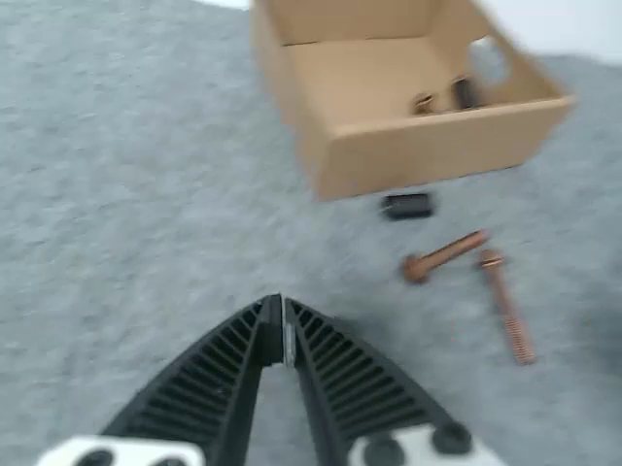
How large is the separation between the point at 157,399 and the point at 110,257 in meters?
0.200

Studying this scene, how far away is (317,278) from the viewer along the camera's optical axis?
278mm

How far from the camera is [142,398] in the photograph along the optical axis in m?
0.087

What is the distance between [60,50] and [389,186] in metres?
0.290

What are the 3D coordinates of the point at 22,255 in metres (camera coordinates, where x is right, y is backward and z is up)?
(-0.168, -0.258, -0.013)

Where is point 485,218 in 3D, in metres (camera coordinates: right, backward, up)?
(0.131, -0.327, 0.011)

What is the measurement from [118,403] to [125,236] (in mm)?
101

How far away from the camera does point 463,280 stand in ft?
0.962

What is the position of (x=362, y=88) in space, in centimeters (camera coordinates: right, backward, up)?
(4.8, -39.1, 12.9)

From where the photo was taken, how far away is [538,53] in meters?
0.476

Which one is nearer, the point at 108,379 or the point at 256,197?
the point at 108,379

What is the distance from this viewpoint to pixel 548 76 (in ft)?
1.094

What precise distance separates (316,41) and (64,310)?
0.318m

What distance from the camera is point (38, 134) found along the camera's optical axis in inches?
12.18

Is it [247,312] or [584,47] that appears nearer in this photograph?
[247,312]

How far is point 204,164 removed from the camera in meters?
0.317

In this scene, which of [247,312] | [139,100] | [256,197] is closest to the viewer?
[247,312]

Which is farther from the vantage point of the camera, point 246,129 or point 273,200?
point 246,129

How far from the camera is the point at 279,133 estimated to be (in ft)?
1.138

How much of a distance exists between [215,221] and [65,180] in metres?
0.102

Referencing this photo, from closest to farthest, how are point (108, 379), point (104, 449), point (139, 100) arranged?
point (104, 449), point (108, 379), point (139, 100)

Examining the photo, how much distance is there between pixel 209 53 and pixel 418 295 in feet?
0.905

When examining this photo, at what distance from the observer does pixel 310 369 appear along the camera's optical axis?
9.7cm
